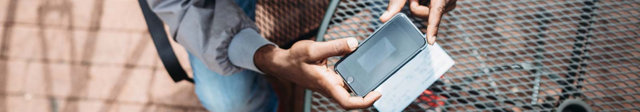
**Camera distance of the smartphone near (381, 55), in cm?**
Roughly 85.8 cm.

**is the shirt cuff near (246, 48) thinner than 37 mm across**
No.

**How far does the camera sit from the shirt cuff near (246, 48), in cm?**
Roughly 98.7 cm from the viewpoint.

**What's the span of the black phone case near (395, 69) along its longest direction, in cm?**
It's about 13.6 cm long.

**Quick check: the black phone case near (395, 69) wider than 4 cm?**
Yes.

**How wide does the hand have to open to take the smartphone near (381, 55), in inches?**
I'd say 2.7 in.

